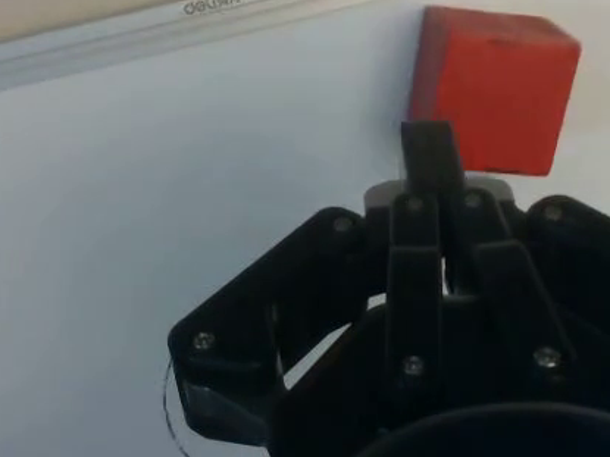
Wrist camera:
Q: How long would a straight line from the spot at [144, 275] to the spot at [607, 456] be? Use cm.
A: 31 centimetres
Q: Depth estimate for the spot at [607, 456], please. Use cm.
A: 11 centimetres
Q: How far does the spot at [576, 25] lie from the point of view of this shot? Use cm.
A: 36 centimetres
Q: how far is it the spot at [538, 444] to the spot at [576, 25]
Use cm.
A: 28 centimetres
Q: Camera-to-spot at [37, 43] range? Use cm.
A: 35 centimetres
Q: Range to the spot at [573, 137]? Use cm.
A: 38 centimetres
Q: Find how much deeper the spot at [11, 241] is than the spot at [538, 444] in this image. Use cm.
A: 28 centimetres
Q: Can you tell how far the spot at [144, 275] is from the camera? Use cm.
A: 40 centimetres
